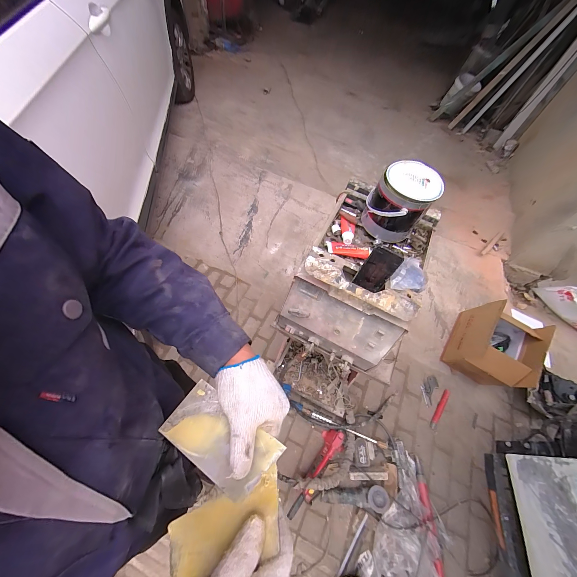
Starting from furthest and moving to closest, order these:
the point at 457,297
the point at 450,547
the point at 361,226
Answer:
the point at 457,297 > the point at 450,547 > the point at 361,226

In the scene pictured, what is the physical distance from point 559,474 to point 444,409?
71.1 centimetres

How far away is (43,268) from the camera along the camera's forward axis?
17.3cm

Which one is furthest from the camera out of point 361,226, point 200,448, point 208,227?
point 208,227

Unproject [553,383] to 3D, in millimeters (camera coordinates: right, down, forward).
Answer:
(1397, 498, 1313)

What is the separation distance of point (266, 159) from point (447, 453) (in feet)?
7.636

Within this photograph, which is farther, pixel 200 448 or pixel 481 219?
pixel 481 219

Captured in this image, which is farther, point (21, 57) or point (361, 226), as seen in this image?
point (21, 57)

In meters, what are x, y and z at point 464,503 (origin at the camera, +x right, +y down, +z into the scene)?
(0.826, 1.010, 1.172)

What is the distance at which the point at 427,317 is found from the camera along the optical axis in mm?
1580

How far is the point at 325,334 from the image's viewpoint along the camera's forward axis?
787 mm

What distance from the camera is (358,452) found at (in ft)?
3.837

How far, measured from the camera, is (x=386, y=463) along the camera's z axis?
1200 millimetres

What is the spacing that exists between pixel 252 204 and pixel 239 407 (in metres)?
1.800

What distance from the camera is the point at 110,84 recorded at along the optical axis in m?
1.176

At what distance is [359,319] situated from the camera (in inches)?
28.58

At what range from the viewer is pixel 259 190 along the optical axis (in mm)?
1908

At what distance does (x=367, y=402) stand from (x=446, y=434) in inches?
16.75

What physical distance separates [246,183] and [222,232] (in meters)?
0.482

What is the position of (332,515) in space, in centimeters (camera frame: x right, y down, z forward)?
(19.9, 101.5, 111.4)

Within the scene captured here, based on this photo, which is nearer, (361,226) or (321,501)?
(361,226)

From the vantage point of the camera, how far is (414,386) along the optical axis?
4.692ft

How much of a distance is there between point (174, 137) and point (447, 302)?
2.521 m
